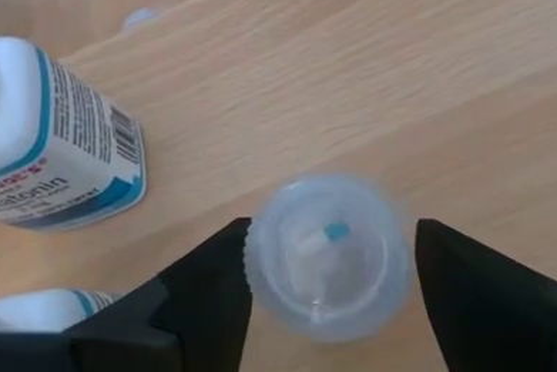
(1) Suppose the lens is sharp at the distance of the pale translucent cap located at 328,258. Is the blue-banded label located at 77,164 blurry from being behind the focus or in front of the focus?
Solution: behind the focus
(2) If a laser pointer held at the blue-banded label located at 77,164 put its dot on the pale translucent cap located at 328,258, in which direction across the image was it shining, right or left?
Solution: right
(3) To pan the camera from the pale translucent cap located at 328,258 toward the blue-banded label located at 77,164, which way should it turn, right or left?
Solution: left
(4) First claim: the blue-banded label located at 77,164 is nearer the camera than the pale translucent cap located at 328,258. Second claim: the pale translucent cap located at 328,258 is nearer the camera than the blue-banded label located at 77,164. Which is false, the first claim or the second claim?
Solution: the first claim
